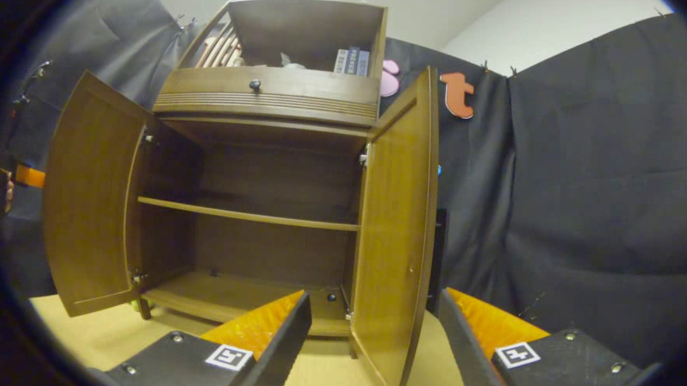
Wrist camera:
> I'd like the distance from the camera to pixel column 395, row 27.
2017mm
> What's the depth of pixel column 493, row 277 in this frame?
890mm
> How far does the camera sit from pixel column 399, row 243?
275mm
